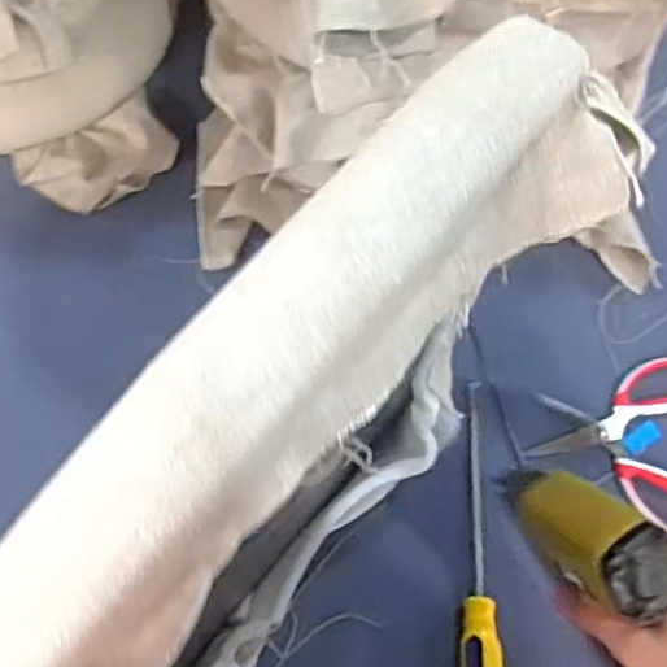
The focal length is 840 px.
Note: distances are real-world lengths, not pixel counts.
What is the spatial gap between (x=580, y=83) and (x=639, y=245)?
489 millimetres

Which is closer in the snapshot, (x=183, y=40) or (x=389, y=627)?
(x=389, y=627)

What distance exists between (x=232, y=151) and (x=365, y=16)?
0.904 feet

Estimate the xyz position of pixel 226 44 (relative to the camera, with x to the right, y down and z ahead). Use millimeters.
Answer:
(-99, -265, 748)

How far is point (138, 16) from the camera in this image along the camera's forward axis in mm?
836

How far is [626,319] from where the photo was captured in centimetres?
83.0

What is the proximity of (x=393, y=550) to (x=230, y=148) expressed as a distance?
1.267 ft

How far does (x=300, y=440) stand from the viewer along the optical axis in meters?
0.322

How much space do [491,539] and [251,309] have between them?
476mm

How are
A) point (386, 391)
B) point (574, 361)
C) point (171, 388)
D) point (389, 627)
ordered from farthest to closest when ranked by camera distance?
point (574, 361), point (389, 627), point (386, 391), point (171, 388)

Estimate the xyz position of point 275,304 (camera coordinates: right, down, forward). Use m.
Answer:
(-0.021, -0.011, 0.297)

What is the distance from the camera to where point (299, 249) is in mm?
311

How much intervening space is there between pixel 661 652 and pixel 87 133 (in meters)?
0.663

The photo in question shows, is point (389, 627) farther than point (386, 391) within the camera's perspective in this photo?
Yes

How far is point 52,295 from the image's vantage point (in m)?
0.793

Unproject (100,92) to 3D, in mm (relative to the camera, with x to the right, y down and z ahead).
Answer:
(-239, -247, 830)

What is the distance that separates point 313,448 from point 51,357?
0.525 meters

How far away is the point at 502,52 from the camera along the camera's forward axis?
335mm

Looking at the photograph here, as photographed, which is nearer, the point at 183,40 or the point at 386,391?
the point at 386,391

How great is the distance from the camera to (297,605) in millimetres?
687

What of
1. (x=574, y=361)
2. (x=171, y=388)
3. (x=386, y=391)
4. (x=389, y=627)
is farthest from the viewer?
(x=574, y=361)

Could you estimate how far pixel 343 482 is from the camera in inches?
26.38

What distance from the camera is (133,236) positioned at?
0.806 m
